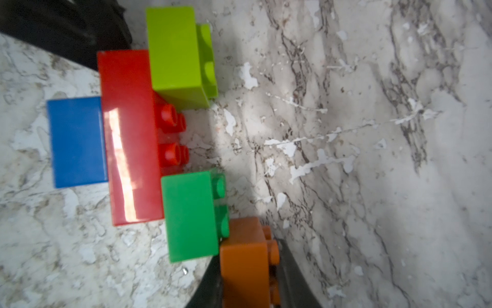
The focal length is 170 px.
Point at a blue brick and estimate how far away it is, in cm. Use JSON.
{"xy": [77, 141], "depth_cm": 7.0}
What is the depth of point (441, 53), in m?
0.12
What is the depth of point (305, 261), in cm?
10.4
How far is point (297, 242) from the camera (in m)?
0.10
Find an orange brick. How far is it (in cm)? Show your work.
Position in the image: (245, 263)
Opposite edges: (220, 263), (279, 262)
Span in pixels = sqrt((279 - 220)^2 + (263 - 262)^2) = 59 px
Actual span ≈ 2.5 cm
Depth = focal length * actual span / span in pixels = 170 * 2.5 / 59 = 7.2 cm
